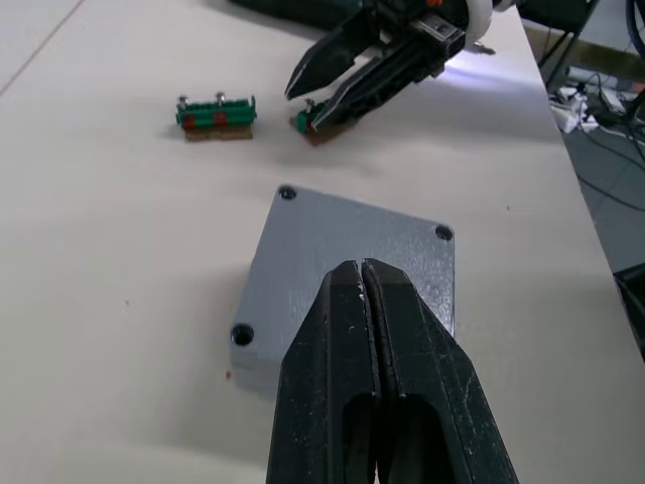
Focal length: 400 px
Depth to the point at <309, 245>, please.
Around 151 mm.
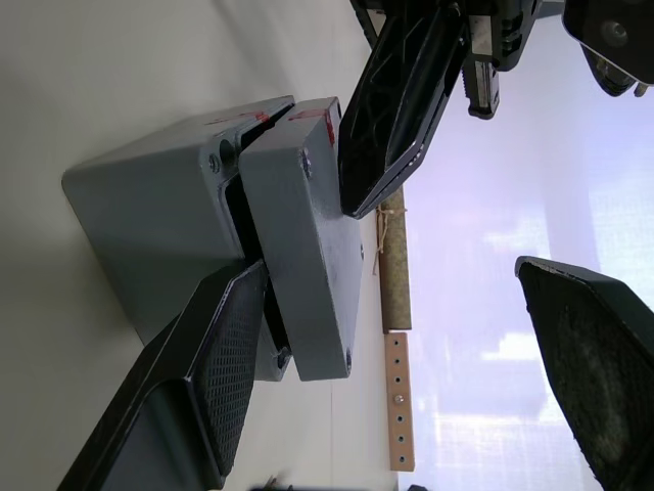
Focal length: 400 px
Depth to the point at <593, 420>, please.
Around 71 mm.
